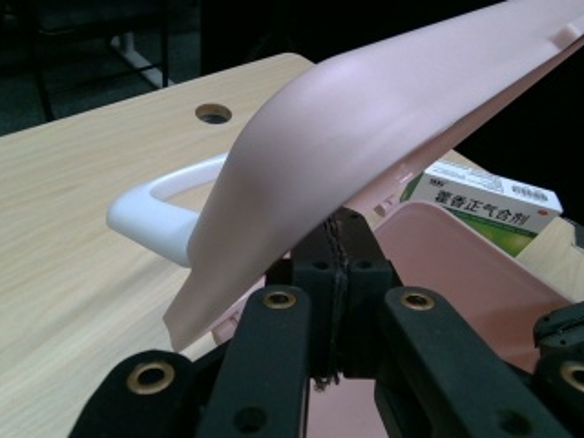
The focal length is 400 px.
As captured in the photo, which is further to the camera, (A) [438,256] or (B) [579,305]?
(A) [438,256]

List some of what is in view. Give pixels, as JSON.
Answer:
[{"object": "lid", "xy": [396, 119]}]

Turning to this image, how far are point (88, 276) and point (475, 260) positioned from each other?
31.8 centimetres

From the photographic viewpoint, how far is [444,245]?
0.997 ft

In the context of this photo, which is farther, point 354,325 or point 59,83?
point 59,83

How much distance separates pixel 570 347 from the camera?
23.2 centimetres

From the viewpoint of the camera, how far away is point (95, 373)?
0.962 feet

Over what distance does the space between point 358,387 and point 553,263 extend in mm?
305

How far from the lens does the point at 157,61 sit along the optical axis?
1832 mm

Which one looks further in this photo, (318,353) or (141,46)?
(141,46)

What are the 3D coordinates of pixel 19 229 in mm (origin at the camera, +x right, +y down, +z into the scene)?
(-253, 9, 363)

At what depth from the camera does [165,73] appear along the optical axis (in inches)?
57.89

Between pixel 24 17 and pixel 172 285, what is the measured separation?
1084 mm

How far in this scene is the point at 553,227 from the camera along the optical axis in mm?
515

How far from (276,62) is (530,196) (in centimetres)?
45.8

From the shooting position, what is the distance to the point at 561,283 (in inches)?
17.63

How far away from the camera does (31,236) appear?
0.360m

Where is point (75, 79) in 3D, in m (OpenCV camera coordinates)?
(-0.895, -0.578, 1.624)
